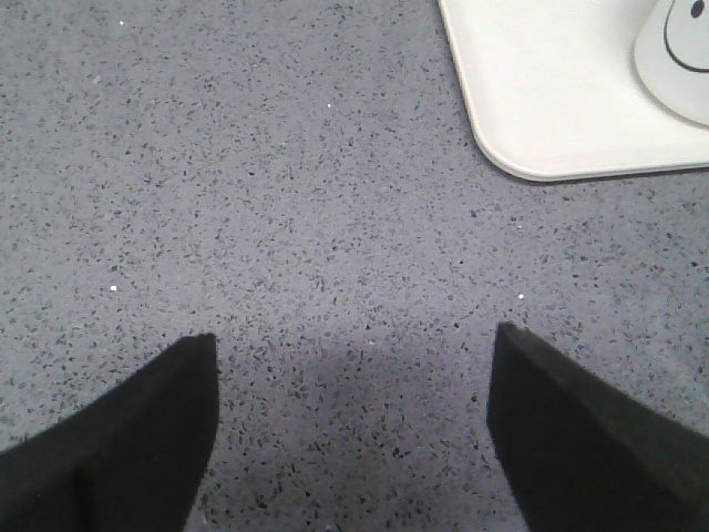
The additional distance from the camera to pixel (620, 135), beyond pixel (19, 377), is 7 centimeters.
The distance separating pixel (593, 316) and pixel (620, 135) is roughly 11 centimeters.
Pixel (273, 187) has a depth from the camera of 28 centimeters.
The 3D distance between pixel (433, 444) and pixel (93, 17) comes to 30 centimeters.
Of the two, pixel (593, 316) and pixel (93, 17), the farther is pixel (93, 17).
